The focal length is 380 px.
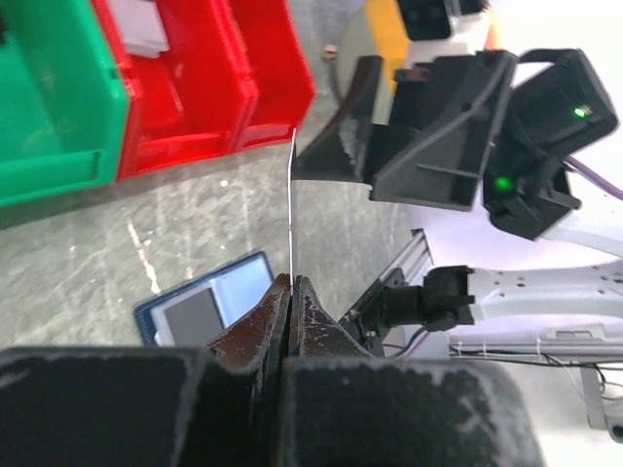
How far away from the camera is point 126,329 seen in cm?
28.8

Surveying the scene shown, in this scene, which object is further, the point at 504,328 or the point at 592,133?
the point at 504,328

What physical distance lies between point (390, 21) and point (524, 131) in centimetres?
35.1

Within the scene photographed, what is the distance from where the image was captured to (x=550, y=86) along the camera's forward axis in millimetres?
285

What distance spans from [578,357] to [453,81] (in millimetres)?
764

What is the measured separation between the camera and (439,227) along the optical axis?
85.1 cm

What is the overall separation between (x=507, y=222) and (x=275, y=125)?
25.4 cm

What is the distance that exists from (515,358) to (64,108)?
90.0 cm

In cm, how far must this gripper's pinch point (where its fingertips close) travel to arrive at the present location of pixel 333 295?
38.8

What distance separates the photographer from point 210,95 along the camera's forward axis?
1.126 ft

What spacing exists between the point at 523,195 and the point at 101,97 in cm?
33.2

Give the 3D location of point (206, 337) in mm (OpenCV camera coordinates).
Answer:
(-91, 88, 333)

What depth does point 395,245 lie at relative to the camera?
0.741 meters

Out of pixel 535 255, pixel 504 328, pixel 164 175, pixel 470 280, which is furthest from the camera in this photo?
pixel 504 328

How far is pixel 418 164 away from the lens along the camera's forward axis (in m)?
0.230

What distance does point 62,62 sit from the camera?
0.244 metres

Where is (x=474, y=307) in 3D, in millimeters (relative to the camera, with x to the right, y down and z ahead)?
(222, 97, 514)

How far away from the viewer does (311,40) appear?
0.611 metres

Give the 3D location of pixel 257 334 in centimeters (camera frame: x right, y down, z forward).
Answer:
(-1.2, 2.2, 8.6)

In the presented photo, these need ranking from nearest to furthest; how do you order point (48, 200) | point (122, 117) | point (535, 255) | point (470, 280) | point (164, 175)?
point (122, 117) < point (48, 200) < point (164, 175) < point (470, 280) < point (535, 255)

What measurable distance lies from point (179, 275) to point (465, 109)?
0.851 feet

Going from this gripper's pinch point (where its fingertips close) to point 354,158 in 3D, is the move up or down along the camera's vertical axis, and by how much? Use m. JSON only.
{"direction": "up", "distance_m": 0.076}

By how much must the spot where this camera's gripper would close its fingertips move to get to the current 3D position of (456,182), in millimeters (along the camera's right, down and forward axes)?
(96, -55, 105)

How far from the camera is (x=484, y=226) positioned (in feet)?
2.625

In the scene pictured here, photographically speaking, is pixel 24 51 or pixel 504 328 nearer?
pixel 24 51

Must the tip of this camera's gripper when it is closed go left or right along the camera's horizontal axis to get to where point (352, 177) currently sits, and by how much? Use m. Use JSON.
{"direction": "right", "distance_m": 0.030}
